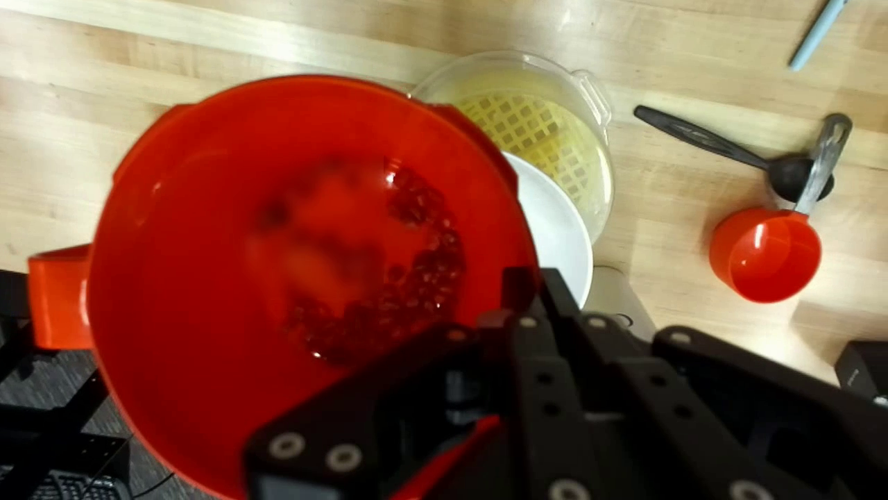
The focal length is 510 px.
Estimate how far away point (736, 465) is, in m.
0.074
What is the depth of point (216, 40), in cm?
37.9
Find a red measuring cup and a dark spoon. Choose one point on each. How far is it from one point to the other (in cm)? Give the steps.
Red measuring cup: pixel (766, 242), depth ≈ 42.8 cm
Dark spoon: pixel (787, 169), depth ≈ 39.4 cm
Difference across the image ≈ 5.6 cm
Depth difference = 42.8 - 39.4 = 3.4 cm
Total distance = √(difference across the image² + depth difference²) = √(5.6² + 3.4²) = 6.6 cm
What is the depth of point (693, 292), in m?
0.473
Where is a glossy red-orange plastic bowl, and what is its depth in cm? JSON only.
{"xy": [149, 296], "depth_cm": 17.6}
